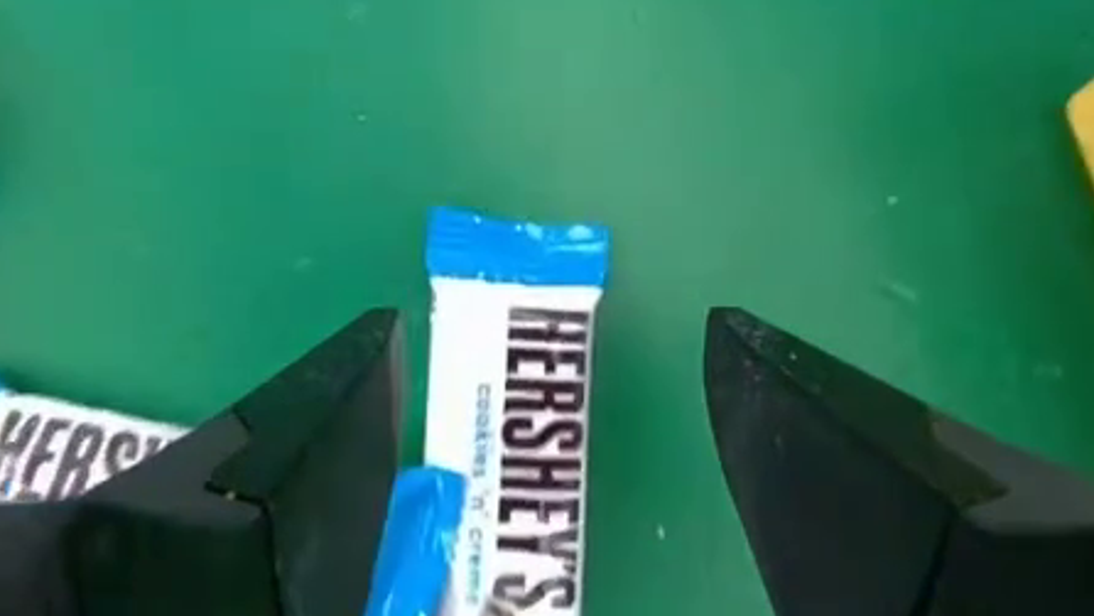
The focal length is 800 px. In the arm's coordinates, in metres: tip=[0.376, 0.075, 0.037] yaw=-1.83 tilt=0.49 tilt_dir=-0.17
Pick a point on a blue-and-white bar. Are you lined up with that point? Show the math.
Blue-and-white bar: pixel (511, 418)
Where the gripper would land: (551, 343)
Offset right in the picture ≈ -0.007 m
Offset up in the picture ≈ -0.013 m
Picture right, in the arm's axes = (cos(yaw), sin(yaw)) = (cos(-1.83), sin(-1.83)) = (-0.256, -0.967)
Picture up, in the arm's axes = (-sin(yaw), cos(yaw)) = (0.967, -0.256)
Move = offset right * picture right + offset up * picture up = -0.007 * (-0.256, -0.967) + (-0.013) * (0.967, -0.256) = (-0.011, 0.010) m
Goal = tip + move = (0.376, 0.075) + (-0.011, 0.010) = (0.365, 0.085) m
Distance to move = sqrt((-0.011)^2 + 0.010^2) = 0.015 m
Lined up (within 0.02 m)? 0.015 < 0.02, so yes
